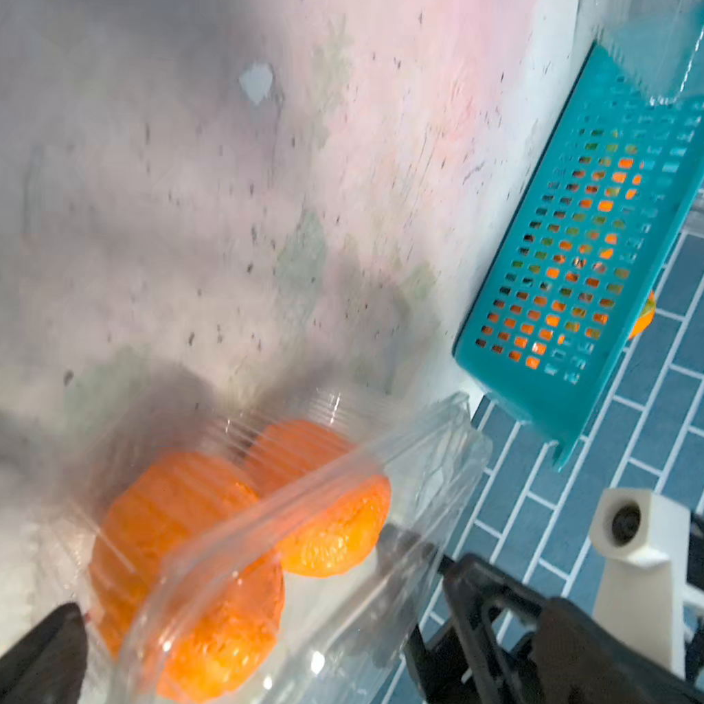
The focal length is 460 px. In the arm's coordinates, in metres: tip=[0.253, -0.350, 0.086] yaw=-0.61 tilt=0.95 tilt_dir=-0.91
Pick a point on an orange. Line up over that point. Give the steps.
Orange: at (334, 542)
Spot straight below the gripper: (113, 433)
Error right in the image ≈ 0.037 m
Error up in the image ≈ -0.058 m
Image right, in the arm's axes = (cos(yaw), sin(yaw)) = (cos(-0.61), sin(-0.61)) = (0.820, -0.573)
Image up, in the arm's axes = (-sin(yaw), cos(yaw)) = (0.573, 0.820)
Move = error right · image right + error up · image up = 0.037 · (0.820, -0.573) + (-0.058) · (0.573, 0.820) = (-0.003, -0.069) m
New position = tip + move = (0.253, -0.350) + (-0.003, -0.069) = (0.250, -0.419) m
Distance to move = √((-0.003)² + (-0.069)²) = 0.069 m
Already lined up (within 0.02 m)? 0.069 ≥ 0.02, so no
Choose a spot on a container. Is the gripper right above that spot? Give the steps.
Container: at (626, 159)
Spot straight below the gripper: (113, 433)
Error right in the image ≈ 0.366 m
Error up in the image ≈ -0.023 m (measured in the arm's xy plane; from this camera angle, the point appears above the landing spot)
Image right, in the arm's axes = (cos(yaw), sin(yaw)) = (cos(-0.61), sin(-0.61)) = (0.820, -0.573)
Image up, in the arm's axes = (-sin(yaw), cos(yaw)) = (0.573, 0.820)
Move = error right · image right + error up · image up = 0.366 · (0.820, -0.573) + (-0.023) · (0.573, 0.820) = (0.287, -0.229) m
New position = tip + move = (0.253, -0.350) + (0.287, -0.229) = (0.540, -0.579) m
Distance to move = √(0.287² + (-0.229)²) = 0.367 m
Lined up (within 0.02 m)? 0.367 ≥ 0.02, so no
